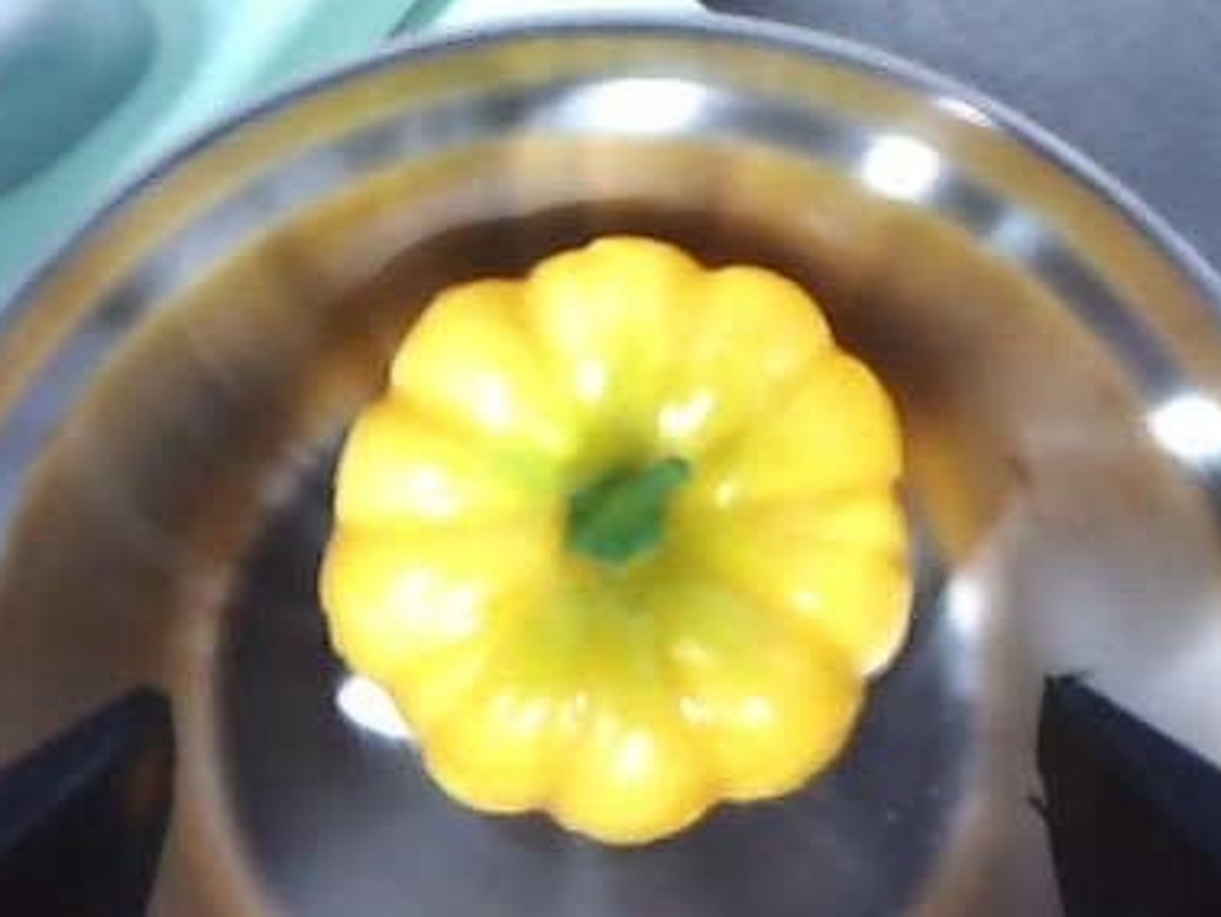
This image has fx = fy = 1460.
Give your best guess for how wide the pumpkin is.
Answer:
7.3 cm
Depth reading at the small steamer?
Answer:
15.1 cm
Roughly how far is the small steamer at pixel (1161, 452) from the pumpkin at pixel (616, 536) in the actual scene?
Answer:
6.1 cm
